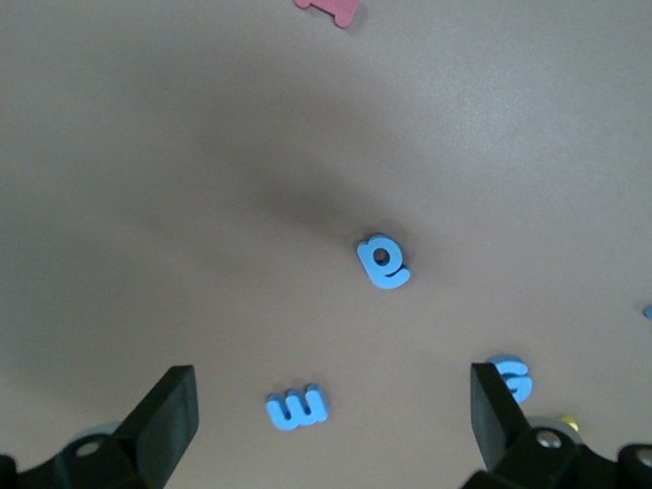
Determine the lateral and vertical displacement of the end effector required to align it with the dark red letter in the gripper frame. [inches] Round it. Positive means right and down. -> [0, -6]
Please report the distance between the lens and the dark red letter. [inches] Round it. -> 10
